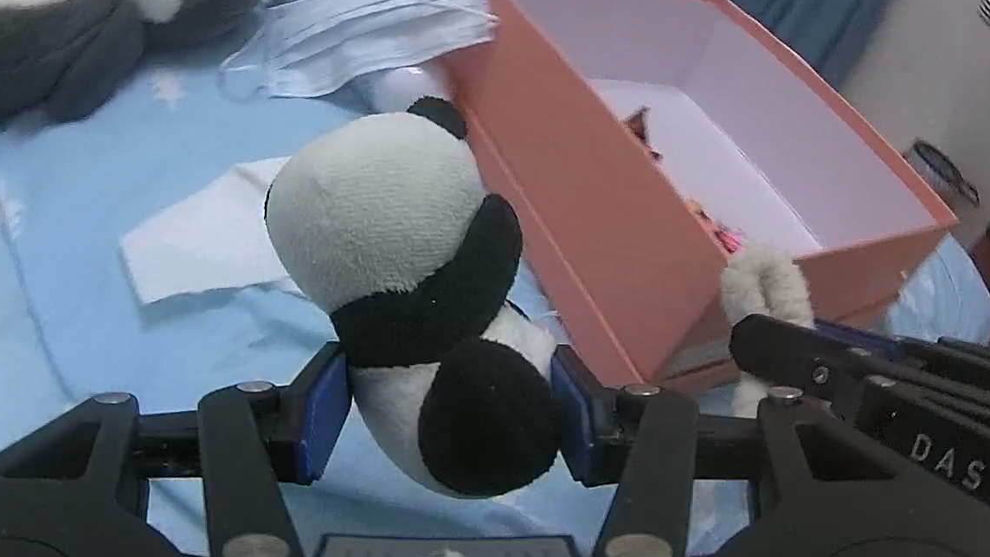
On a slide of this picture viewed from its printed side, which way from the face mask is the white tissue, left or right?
left
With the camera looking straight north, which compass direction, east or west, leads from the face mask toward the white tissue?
west
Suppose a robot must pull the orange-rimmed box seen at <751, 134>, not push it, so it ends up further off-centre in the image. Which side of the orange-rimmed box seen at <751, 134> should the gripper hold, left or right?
right
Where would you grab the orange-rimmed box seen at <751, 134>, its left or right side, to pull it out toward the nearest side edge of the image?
right
